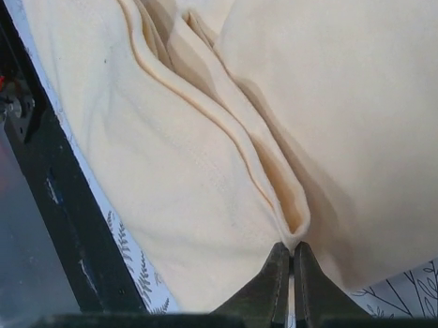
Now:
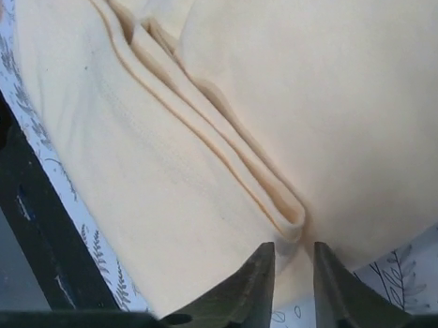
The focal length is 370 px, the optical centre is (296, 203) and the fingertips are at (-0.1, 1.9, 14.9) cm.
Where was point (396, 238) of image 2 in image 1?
[434, 247]
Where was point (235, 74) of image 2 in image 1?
[277, 68]
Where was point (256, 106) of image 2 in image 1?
[295, 103]
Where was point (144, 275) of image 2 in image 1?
[167, 266]
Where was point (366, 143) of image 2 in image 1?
[410, 146]
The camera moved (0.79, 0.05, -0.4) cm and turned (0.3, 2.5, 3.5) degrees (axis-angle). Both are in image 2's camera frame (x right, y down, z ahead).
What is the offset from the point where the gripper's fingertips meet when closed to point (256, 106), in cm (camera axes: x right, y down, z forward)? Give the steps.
In image 1: (295, 103)
Lens distortion: small
Corrected for the turn = (295, 103) rotated by (-0.3, -2.5, -3.5) degrees = (273, 106)
Parallax in x = 273 - 256 = 17 px
Pixels from centre = 273 - 296 = -23 px
Depth = (focal length * move right - pixels from centre * move ahead) / parallax = (370 * 0.79 - (-23) * (-0.4)) / 17 = (292.3 - 9.2) / 17 = 283.1 / 17 = 16.7 cm
Right of the camera = (x - centre x) * depth / focal length = (256 - 296) * 16.7 / 370 = -1.8 cm
Down from the camera = (y - centre y) * depth / focal length = (106 - 203) * 16.7 / 370 = -4.4 cm
From the fingertips = (right, down, depth) - fingertips = (-1.8, -4.4, 16.7) - (-0.1, 1.9, 14.9) = (-1.7, -6.3, 1.8) cm
Between the fingers? no
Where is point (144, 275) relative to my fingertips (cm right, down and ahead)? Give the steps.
In image 1: (167, 266)
Lens distortion: small
Corrected for the turn = (167, 266) rotated by (-0.3, -2.5, -3.5) degrees = (153, 277)
Parallax in x = 153 - 144 = 9 px, too small to triangulate
Depth by eye: about 21.7 cm
Right of the camera = (x - centre x) * depth / focal length = (144 - 296) * 21.7 / 370 = -8.9 cm
Down from the camera = (y - centre y) * depth / focal length = (275 - 203) * 21.7 / 370 = 4.2 cm
From the fingertips = (right, down, depth) - fingertips = (-8.9, 4.2, 21.7) - (-0.1, 1.9, 14.9) = (-8.8, 2.3, 6.8) cm
Between the fingers? no
